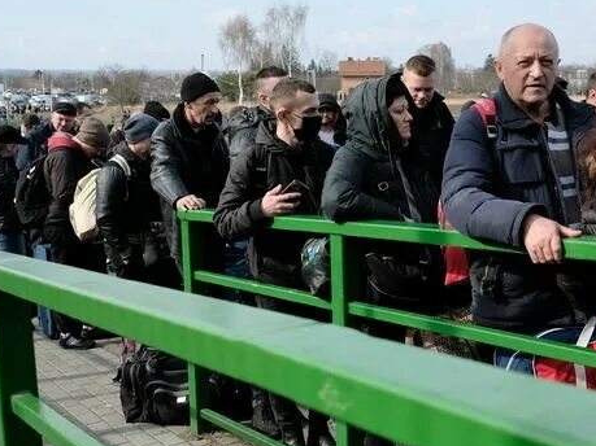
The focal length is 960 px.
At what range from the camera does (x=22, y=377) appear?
7.53ft

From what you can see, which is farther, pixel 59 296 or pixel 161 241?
pixel 161 241

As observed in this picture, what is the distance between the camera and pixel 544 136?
3.41 meters

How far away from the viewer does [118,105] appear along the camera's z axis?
70066 mm

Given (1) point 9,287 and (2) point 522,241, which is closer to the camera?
(1) point 9,287

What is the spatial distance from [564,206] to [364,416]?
259 centimetres

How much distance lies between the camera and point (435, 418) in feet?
2.70

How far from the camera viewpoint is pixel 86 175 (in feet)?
24.9

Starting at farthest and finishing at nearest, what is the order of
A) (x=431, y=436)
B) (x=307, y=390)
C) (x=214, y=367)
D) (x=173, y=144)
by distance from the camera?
1. (x=173, y=144)
2. (x=214, y=367)
3. (x=307, y=390)
4. (x=431, y=436)

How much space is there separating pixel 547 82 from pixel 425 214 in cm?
109

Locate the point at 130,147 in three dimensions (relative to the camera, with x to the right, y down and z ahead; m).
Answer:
(-1.13, -0.51, 6.80)

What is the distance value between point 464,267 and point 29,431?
2018 millimetres

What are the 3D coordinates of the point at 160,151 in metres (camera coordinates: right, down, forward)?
(-0.83, -0.44, 6.06)

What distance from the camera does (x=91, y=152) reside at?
7975 millimetres

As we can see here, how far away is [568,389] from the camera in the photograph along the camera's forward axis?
828mm

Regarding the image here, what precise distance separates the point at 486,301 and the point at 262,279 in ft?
5.77

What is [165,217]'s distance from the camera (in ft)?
19.9

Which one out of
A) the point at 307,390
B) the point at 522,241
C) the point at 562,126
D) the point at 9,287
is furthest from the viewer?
the point at 562,126

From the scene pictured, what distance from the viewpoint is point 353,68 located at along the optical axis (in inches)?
1906

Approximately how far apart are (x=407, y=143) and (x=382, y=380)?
11.6 ft

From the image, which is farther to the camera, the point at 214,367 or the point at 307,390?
the point at 214,367

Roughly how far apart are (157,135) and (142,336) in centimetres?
481

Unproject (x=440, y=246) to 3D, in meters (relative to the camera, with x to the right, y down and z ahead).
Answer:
(0.60, 0.10, 4.01)
